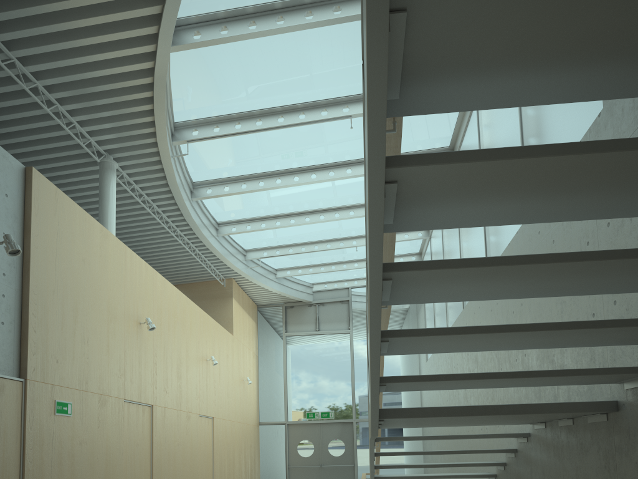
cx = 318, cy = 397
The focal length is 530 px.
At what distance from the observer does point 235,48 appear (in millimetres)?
6025

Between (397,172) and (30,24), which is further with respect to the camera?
(30,24)

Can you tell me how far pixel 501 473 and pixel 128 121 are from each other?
242 inches

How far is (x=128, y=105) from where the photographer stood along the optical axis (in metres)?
6.11

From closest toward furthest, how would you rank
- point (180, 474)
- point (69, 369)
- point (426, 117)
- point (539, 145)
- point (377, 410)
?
1. point (539, 145)
2. point (377, 410)
3. point (69, 369)
4. point (426, 117)
5. point (180, 474)

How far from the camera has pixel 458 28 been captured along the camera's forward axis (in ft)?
4.14

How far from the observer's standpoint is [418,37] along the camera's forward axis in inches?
50.7

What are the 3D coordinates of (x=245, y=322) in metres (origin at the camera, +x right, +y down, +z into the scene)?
(-1.97, -2.02, 14.11)

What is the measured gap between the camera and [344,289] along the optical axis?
1568 centimetres

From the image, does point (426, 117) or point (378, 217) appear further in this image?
point (426, 117)

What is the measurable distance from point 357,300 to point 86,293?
10466 mm

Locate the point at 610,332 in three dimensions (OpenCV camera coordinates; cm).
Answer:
(140, -31, 253)

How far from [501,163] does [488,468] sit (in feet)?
19.5

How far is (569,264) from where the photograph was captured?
6.63ft

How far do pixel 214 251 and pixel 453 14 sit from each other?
10.1 m

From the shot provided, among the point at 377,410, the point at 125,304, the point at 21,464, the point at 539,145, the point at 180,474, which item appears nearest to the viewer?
the point at 539,145

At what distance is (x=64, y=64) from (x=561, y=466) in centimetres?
610

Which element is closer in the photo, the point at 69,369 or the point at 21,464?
the point at 21,464

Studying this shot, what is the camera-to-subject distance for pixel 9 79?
5.54m

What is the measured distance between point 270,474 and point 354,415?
300 centimetres

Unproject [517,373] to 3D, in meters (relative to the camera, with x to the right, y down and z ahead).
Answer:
(1.09, -0.13, 2.92)

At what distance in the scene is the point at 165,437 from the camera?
822 cm

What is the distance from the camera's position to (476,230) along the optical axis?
7.33m
